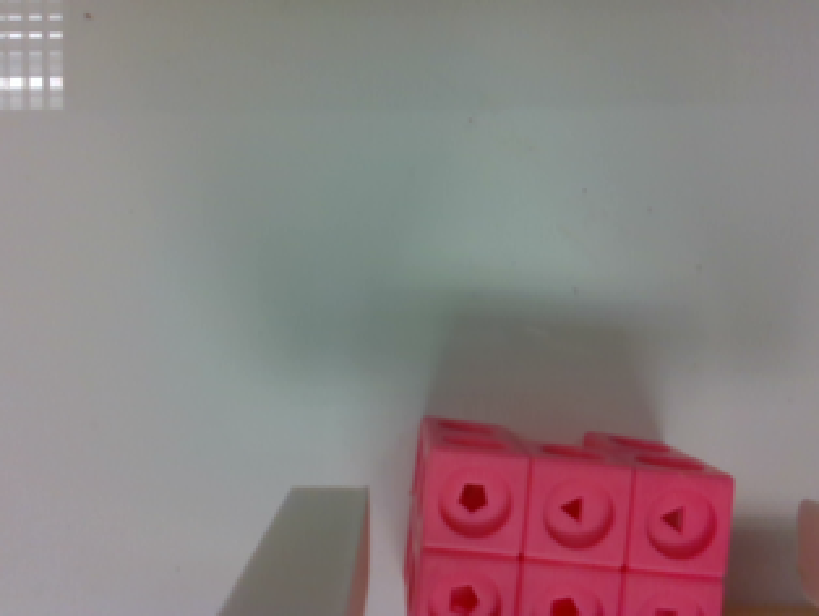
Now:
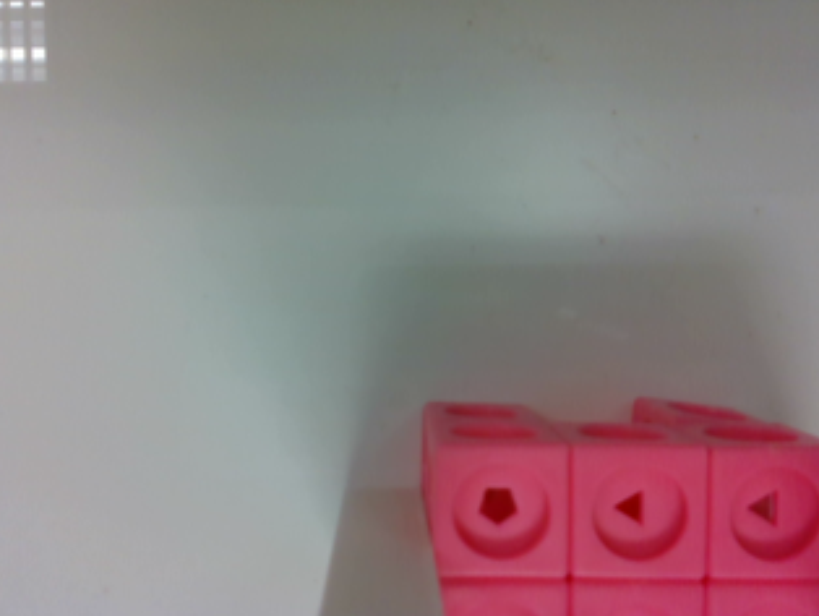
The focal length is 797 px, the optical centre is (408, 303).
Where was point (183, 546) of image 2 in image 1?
[225, 534]
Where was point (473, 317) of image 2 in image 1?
[460, 353]
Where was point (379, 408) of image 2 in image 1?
[384, 425]
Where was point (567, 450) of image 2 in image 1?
[528, 461]
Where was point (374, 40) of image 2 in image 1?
[385, 135]
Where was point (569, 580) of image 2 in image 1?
[521, 559]
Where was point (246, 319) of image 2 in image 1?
[279, 352]
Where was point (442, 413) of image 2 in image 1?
[436, 425]
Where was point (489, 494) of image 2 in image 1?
[467, 488]
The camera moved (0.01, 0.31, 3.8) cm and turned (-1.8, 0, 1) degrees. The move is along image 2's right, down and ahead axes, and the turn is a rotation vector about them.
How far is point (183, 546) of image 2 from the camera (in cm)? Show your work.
Match in image 1: (225, 534)
Lens distortion: small
With the camera's turn undone = (225, 534) rotated by (1.8, 0, -1) degrees = (230, 510)
Shift in x = 230 − 183 = 47 px
Pixels from centre = 230 − 408 = -178 px
Depth = (focal length × move right − pixels from centre × move ahead) ÷ shift = (797 × 0.01 − (-178) × 3.8) ÷ 47 = (7.97 − (-676.4)) ÷ 47 = 684.37 ÷ 47 = 14.6 cm
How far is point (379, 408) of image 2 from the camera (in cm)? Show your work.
Match in image 1: (384, 425)
Lens distortion: small
With the camera's turn undone = (384, 425) rotated by (1.8, 0, -1) degrees = (386, 400)
Shift in y = 400 − 408 = -8 px, too small to triangulate
Estimated depth ≈ 14.9 cm
